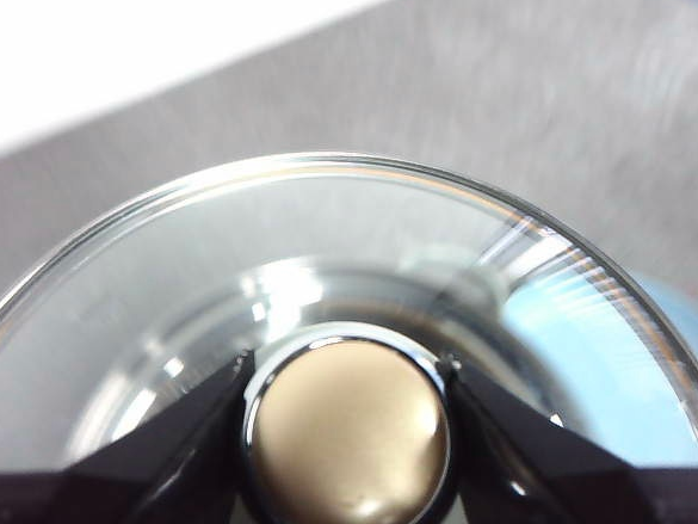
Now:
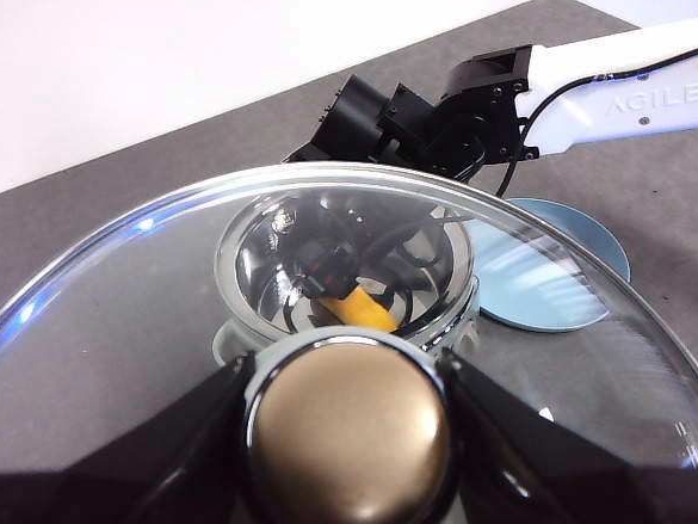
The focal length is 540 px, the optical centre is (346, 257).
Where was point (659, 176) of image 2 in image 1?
out of view
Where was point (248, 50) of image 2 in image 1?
[133, 25]
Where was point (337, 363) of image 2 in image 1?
moved
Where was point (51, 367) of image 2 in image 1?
out of view
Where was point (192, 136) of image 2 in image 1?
[51, 162]
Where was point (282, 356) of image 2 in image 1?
moved
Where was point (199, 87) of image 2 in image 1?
[57, 84]
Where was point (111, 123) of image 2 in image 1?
out of view
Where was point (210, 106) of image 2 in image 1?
[79, 111]
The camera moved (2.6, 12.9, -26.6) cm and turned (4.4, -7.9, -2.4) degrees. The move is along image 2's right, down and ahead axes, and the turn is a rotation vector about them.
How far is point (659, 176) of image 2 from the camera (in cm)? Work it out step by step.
In image 1: out of view, so can't triangulate
Depth: about 73.2 cm
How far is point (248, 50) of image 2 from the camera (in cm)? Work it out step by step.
In image 1: (133, 25)
Lens distortion: small
Without the rotation = (133, 25) rotated by (-4.4, 7.9, 2.4) degrees = (228, 74)
Parallax in y = 74 - 50 = 24 px
Pixels from centre = 74 - 257 = -183 px
Depth = (focal length * move down - pixels from centre * move ahead) / parallax = (540 * 12.9 - (-183) * (-26.6)) / 24 = (6966 - 4867.8) / 24 = 2098.2 / 24 = 87.4 cm
